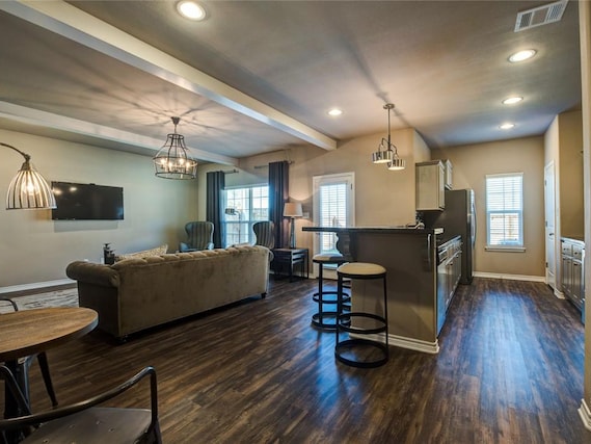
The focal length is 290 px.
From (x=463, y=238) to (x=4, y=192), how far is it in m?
8.12

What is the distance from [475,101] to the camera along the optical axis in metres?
3.81

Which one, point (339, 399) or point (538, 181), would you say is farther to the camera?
point (538, 181)

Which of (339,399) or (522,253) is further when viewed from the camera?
(522,253)

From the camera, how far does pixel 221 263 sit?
12.7 feet

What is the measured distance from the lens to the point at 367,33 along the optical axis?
8.17 feet

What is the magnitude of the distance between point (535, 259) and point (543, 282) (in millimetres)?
442

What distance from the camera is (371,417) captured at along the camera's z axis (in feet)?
5.93

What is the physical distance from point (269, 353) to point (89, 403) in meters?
1.93

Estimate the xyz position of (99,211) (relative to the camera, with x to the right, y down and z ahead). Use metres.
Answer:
(-4.11, -0.22, 6.30)

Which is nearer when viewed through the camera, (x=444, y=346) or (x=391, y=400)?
(x=391, y=400)

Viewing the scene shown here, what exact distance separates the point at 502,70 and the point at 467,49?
68 centimetres

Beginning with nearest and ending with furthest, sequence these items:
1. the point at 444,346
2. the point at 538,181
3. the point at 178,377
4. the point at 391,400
the point at 391,400 < the point at 178,377 < the point at 444,346 < the point at 538,181

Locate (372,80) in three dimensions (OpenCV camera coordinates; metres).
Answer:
(0.89, -1.62, 3.30)

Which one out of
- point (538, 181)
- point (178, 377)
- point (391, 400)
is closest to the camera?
point (391, 400)

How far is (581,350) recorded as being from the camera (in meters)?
2.55

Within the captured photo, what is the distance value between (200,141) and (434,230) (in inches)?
197

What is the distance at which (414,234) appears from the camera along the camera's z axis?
103 inches

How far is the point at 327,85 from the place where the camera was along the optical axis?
3449 mm

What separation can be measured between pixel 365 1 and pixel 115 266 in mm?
3204

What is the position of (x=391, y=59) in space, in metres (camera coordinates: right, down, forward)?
(0.96, -1.62, 2.87)

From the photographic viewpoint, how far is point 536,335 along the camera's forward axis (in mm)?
2948

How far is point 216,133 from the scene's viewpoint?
5.47 metres
